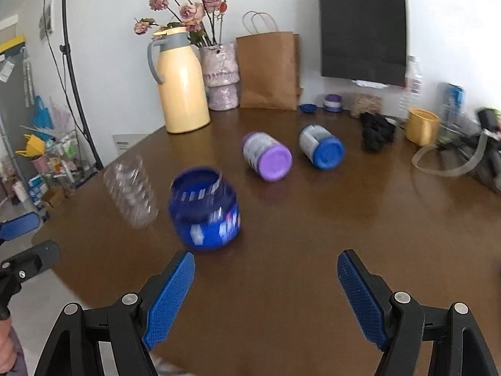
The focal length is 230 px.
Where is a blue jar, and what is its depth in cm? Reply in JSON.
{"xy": [205, 214], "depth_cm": 24.4}
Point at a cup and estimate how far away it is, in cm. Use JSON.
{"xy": [133, 195], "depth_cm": 28.0}
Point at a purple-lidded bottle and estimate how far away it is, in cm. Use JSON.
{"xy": [268, 156], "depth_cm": 35.6}
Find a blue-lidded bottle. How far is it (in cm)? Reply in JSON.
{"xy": [321, 147], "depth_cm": 37.3}
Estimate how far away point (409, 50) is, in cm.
51.0
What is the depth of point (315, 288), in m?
0.223
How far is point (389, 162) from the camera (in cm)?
41.4
